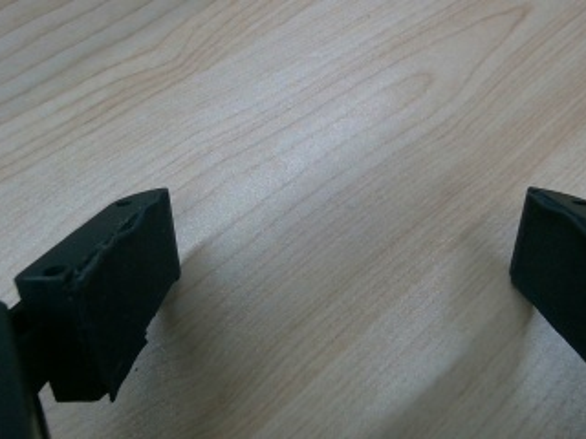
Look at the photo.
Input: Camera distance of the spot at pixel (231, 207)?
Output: 11.7 cm
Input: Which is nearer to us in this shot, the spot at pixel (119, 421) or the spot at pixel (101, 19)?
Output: The spot at pixel (119, 421)
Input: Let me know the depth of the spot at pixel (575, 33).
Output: 14.2 cm
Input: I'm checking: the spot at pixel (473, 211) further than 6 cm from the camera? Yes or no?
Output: Yes
